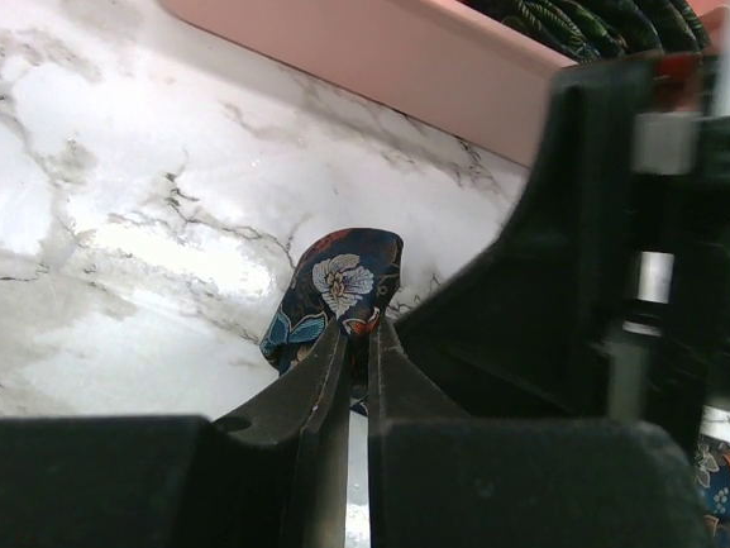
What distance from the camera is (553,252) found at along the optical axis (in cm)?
11.0

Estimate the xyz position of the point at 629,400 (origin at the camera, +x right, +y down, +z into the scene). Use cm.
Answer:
(5.3, 2.5, 9.7)

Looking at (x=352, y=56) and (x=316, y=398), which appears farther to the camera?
(x=352, y=56)

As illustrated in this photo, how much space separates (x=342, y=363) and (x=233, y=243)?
0.11 meters

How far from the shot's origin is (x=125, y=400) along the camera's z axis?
0.19m

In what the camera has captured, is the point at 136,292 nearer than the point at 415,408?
No

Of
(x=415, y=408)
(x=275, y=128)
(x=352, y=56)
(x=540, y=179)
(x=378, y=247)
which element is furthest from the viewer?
(x=275, y=128)

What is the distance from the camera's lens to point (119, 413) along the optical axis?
18.5 cm

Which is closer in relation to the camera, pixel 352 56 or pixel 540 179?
pixel 540 179

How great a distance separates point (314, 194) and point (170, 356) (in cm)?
8.7

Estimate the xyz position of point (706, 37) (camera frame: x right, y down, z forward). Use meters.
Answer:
(0.129, -0.090, 0.180)

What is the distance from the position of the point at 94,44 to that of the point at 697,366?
228mm

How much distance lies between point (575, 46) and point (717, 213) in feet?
0.49

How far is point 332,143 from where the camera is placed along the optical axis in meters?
0.22

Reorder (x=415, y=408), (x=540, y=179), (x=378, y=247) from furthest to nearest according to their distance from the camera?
(x=378, y=247) → (x=540, y=179) → (x=415, y=408)

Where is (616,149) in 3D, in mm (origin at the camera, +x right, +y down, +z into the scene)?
(47, -23, 90)

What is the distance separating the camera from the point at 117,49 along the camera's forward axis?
200mm

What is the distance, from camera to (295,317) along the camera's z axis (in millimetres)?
153

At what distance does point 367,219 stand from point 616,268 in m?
0.13

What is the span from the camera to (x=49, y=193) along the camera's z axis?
18.8 centimetres

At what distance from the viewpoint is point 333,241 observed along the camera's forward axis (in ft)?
0.50

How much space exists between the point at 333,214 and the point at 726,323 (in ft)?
0.52

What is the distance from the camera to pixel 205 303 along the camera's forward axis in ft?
0.65
